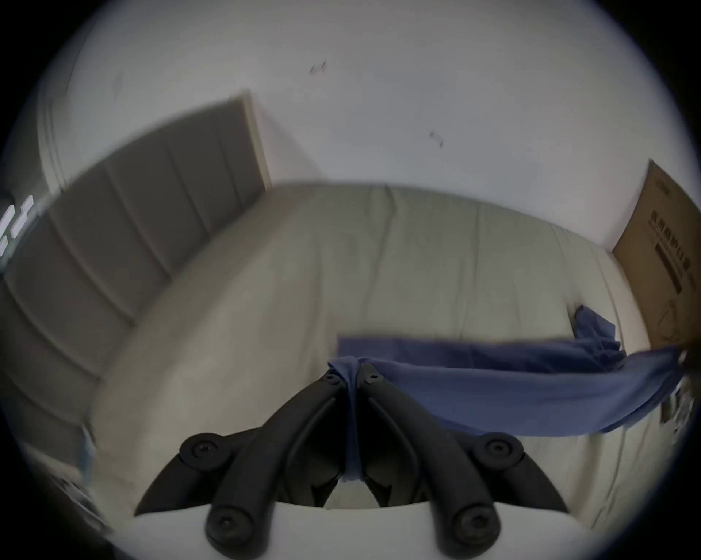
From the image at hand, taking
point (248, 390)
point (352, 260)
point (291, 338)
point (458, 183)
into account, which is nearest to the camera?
point (248, 390)

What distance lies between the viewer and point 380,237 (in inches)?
15.76

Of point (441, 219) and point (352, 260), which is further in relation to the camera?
point (441, 219)

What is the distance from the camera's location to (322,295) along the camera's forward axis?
31.4cm

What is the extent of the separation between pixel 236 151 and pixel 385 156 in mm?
453

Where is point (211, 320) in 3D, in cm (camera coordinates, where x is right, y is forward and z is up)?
(-23.1, 29.1, -6.6)

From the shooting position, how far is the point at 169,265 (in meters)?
0.37

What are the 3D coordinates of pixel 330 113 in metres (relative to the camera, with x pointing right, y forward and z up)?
(-0.060, 0.479, 0.491)

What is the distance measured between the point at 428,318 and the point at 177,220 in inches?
22.39

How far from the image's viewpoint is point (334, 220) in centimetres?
45.3

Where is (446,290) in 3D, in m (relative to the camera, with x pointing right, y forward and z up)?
(0.150, 0.305, -0.014)

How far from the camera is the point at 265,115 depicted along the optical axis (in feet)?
1.65

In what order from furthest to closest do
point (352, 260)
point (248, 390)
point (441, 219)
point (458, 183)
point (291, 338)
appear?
point (458, 183) > point (441, 219) > point (352, 260) > point (291, 338) > point (248, 390)

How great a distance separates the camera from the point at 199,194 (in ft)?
1.35

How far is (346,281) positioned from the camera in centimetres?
33.0

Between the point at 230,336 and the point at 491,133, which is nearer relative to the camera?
the point at 230,336

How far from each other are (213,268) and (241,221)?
0.18m

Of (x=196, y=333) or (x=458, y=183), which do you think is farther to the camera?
(x=458, y=183)

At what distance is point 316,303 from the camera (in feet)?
1.00

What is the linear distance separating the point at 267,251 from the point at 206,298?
154 mm

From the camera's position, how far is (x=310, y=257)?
1.225 ft

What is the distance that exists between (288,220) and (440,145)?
0.47m

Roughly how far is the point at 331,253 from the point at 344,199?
0.708ft
